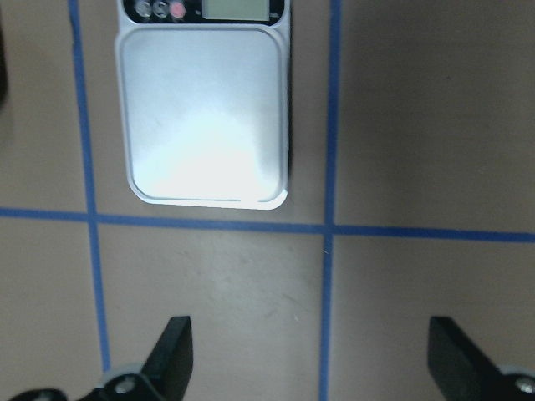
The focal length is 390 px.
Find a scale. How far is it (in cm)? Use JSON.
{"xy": [203, 64], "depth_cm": 34.5}
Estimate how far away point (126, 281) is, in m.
0.421
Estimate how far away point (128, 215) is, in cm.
40.3
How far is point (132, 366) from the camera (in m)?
0.438
